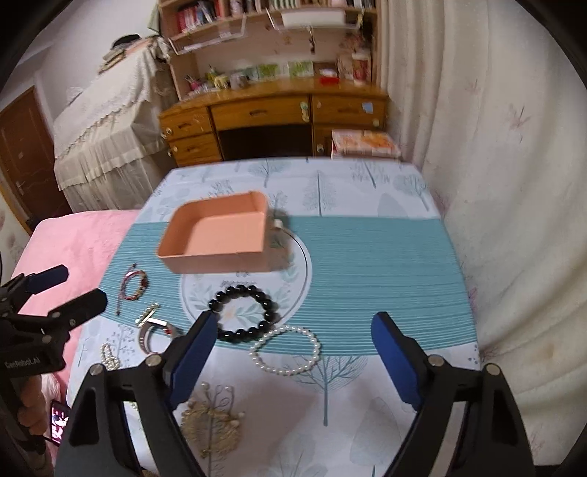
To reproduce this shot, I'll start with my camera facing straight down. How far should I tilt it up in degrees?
41°

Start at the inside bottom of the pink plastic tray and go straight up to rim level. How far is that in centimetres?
4.4 centimeters

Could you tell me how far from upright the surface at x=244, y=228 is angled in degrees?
88°

